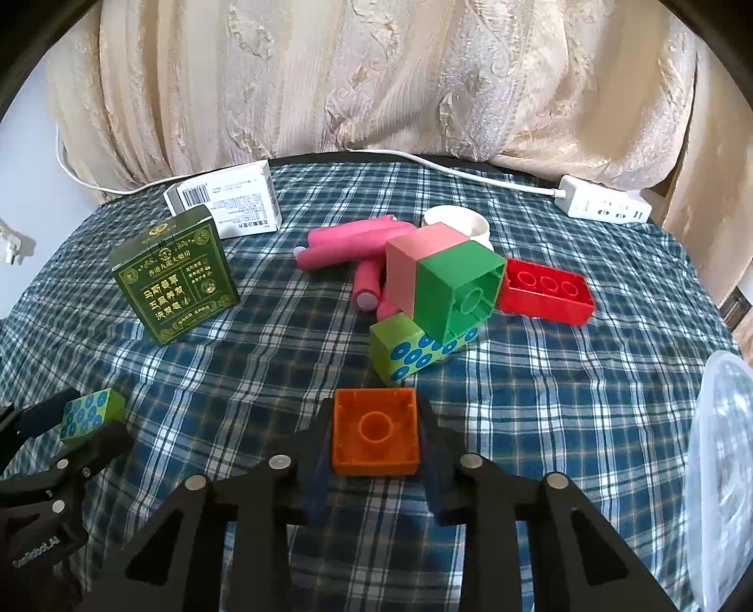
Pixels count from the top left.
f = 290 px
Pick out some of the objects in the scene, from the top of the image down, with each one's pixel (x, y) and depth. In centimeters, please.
- white medicine box: [242, 200]; 19.9 cm
- white tape roll: [468, 221]; 20.0 cm
- pink foam stick: [320, 236]; 18.5 cm
- pink foam stick: [365, 244]; 16.8 cm
- pink toy block: [404, 252]; 10.7 cm
- dark green box: [175, 276]; 13.0 cm
- green toy block: [458, 287]; 9.3 cm
- red toy block: [528, 289]; 15.7 cm
- pink foam stick: [367, 291]; 15.3 cm
- pink foam stick: [386, 309]; 14.8 cm
- green toy block: [399, 348]; 12.0 cm
- red toy block: [375, 433]; 10.6 cm

